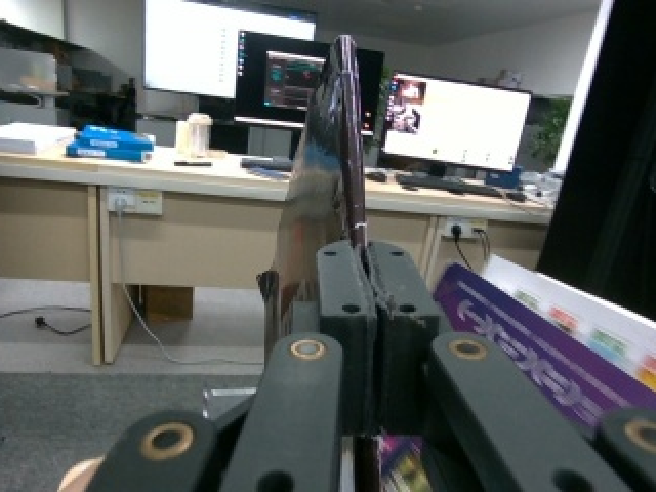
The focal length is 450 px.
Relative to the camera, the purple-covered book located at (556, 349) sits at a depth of 26.4 centimetres.
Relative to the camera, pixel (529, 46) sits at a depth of 514.4 centimetres.
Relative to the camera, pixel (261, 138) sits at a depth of 383.6 centimetres.
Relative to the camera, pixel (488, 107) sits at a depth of 186.8 centimetres.
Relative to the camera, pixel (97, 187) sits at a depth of 139.0 centimetres.
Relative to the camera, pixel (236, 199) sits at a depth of 149.8 centimetres.
